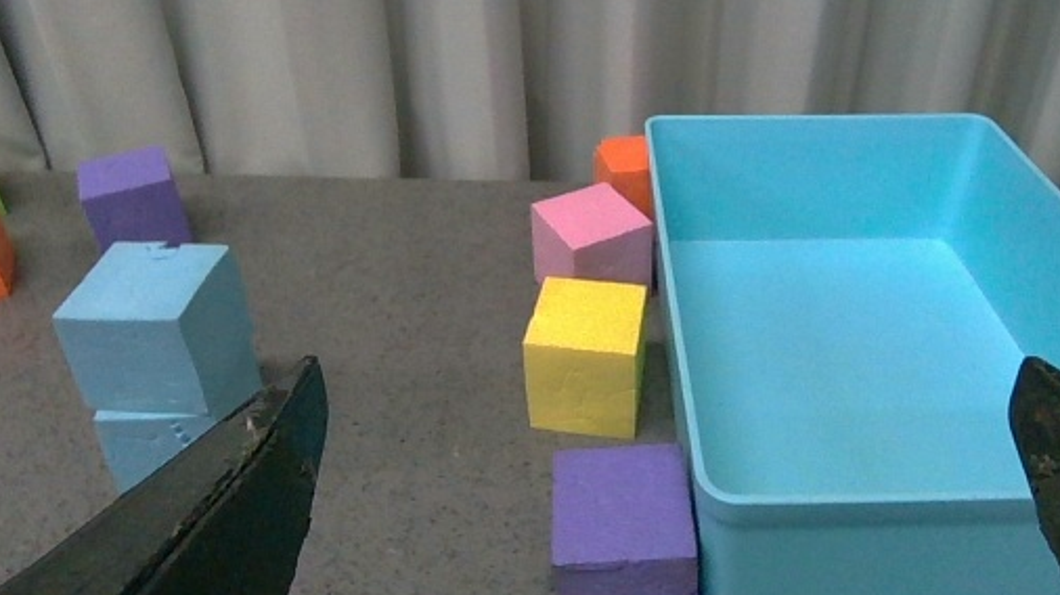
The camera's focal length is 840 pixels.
### Grasp planning: width of the marked blue cube at (151, 327)?
(A) 9.2 cm (B) 15.0 cm
A

### Please report the distance between the lens and the marked blue cube at (151, 327).
(A) 75.0 cm (B) 37.3 cm (C) 52.9 cm
B

